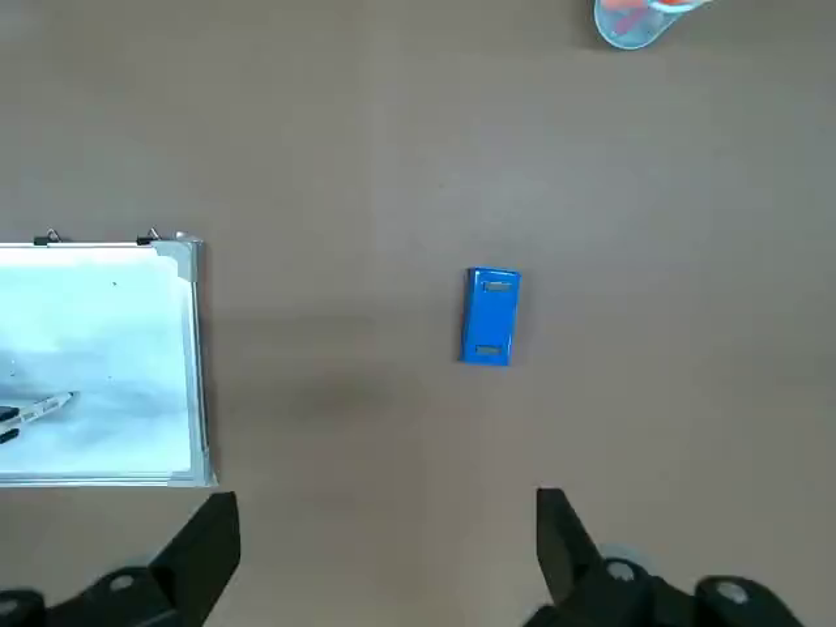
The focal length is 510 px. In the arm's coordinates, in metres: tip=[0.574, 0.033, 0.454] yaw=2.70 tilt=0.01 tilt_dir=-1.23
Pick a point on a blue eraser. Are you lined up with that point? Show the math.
Blue eraser: pixel (491, 294)
Spot straight below the gripper: (417, 321)
Error right in the picture ≈ 0.083 m
Error up in the picture ≈ 0.035 m
Picture right, in the arm's axes = (cos(yaw), sin(yaw)) = (cos(2.70), sin(2.70)) = (-0.904, 0.427)
Picture up, in the arm's axes = (-sin(yaw), cos(yaw)) = (-0.427, -0.904)
Move = error right · picture right + error up · picture up = 0.083 · (-0.904, 0.427) + 0.035 · (-0.427, -0.904) = (-0.090, 0.004) m
Goal = tip + move = (0.574, 0.033) + (-0.090, 0.004) = (0.484, 0.037) m
Distance to move = √((-0.090)² + 0.004²) = 0.090 m
Lined up (within 0.02 m)? 0.090 ≥ 0.02, so no
